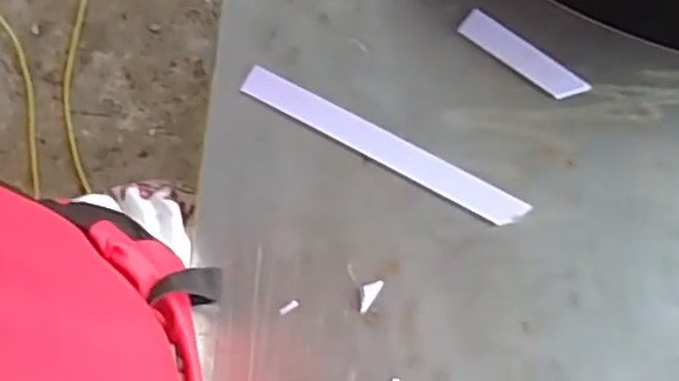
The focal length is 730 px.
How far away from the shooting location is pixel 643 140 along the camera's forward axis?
23.98 inches

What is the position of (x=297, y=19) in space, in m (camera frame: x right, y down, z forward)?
(-0.037, -0.151, 0.639)

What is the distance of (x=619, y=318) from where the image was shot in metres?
0.567

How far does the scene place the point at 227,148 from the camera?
60.8 centimetres

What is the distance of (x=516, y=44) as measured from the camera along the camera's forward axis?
2.064 feet

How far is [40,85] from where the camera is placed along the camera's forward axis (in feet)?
4.772

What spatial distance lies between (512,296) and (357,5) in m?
0.285

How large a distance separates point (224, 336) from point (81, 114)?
3.335 feet

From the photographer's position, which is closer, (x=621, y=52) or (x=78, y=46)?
(x=621, y=52)

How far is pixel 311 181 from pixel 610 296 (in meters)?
0.252

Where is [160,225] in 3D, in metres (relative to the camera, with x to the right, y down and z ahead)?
(-0.144, 0.028, 0.581)

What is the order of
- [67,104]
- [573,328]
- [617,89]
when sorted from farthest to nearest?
[67,104] > [617,89] > [573,328]

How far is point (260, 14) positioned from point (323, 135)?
0.129 meters

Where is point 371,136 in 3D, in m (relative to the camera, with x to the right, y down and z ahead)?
(0.026, -0.044, 0.602)

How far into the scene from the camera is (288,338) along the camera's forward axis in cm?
56.6

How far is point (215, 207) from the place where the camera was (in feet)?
1.970

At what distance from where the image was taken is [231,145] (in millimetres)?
608

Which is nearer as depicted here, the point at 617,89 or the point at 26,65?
the point at 617,89

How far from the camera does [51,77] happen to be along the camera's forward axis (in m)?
1.455

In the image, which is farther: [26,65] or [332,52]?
[26,65]

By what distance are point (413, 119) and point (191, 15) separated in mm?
980

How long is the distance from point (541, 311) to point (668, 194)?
0.144 m

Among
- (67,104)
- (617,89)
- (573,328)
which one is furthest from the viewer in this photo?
(67,104)
